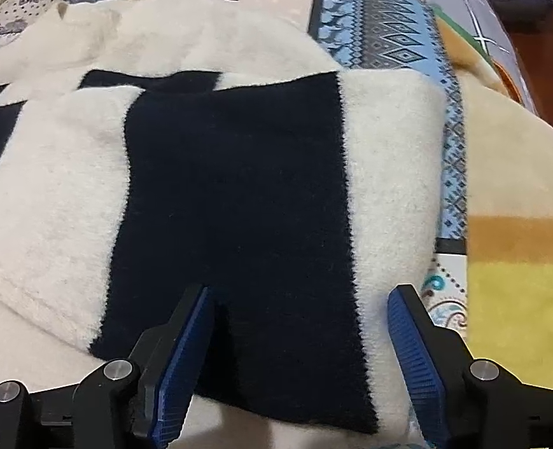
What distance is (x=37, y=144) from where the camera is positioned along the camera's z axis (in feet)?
0.615

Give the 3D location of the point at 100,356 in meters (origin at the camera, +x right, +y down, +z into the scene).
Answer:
(-0.067, 0.050, 0.133)

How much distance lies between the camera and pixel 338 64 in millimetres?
195

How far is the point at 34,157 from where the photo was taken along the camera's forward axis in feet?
0.596

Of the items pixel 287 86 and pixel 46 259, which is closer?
pixel 46 259

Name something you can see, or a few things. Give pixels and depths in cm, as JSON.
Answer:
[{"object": "bed", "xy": [552, 261], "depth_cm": 15.5}]

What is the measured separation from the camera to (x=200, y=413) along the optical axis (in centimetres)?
12.8

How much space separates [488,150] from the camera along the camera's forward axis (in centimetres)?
17.7

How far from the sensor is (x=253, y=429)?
0.407 ft

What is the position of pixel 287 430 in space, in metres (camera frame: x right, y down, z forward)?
(0.003, 0.072, 0.123)

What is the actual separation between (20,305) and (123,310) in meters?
0.053

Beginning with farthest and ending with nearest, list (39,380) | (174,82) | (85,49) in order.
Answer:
1. (85,49)
2. (174,82)
3. (39,380)

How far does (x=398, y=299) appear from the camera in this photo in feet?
0.365

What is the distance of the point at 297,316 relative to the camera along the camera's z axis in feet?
0.418

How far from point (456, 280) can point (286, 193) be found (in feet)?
0.273

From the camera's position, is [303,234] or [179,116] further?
[179,116]

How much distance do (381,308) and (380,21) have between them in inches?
7.25

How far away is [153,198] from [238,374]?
7.9 centimetres
